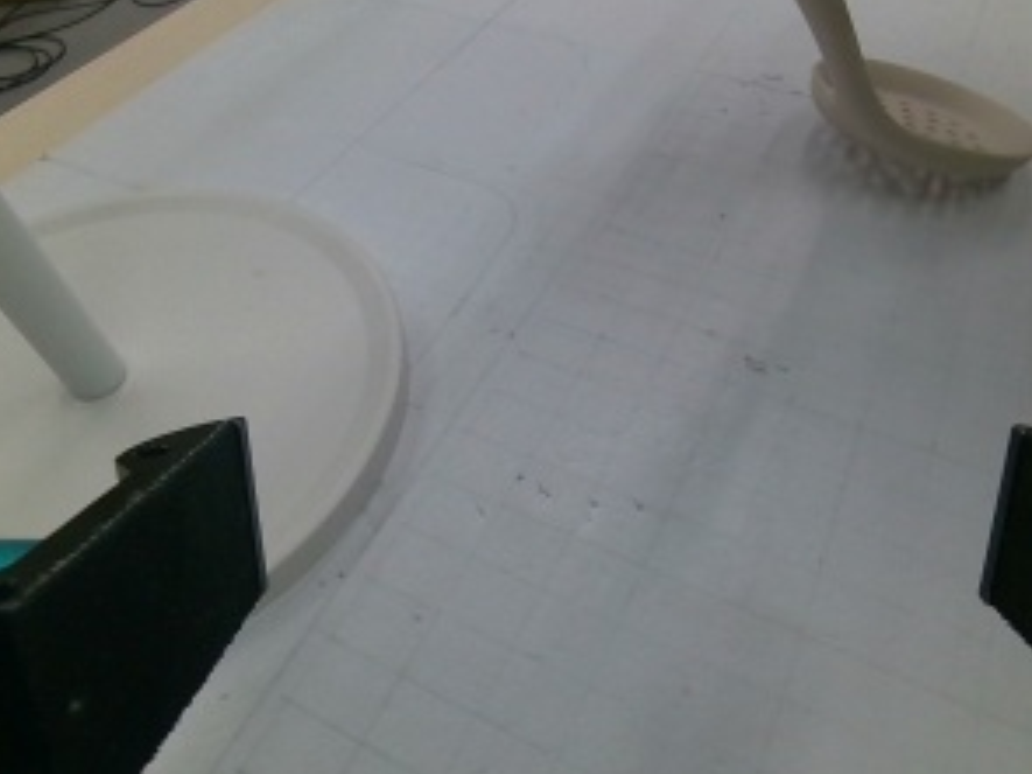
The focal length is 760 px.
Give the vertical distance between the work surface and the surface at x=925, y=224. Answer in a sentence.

It's 0.0 cm up.

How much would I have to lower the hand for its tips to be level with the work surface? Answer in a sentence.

The drop is 11.4 cm.

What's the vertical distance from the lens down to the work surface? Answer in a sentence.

It's 20.9 cm up.

